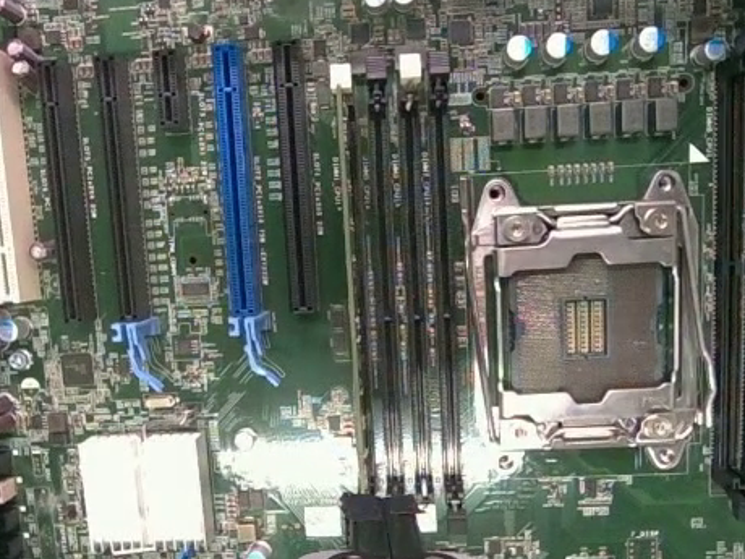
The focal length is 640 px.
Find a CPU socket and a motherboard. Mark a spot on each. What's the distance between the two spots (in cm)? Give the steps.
CPU socket: pixel (591, 354), depth ≈ 22.0 cm
Motherboard: pixel (459, 219), depth ≈ 21.9 cm
Offset in the image plane ≈ 6.5 cm
Depth offset = 22.0 − 21.9 = 0.1 cm
Straight-line distance = √(offset in the image plane² + depth offset²) = √(6.5² + 0.1²) = 6.5 cm
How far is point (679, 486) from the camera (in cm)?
22.5
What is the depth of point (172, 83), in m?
0.21
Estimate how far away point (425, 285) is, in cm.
22.2
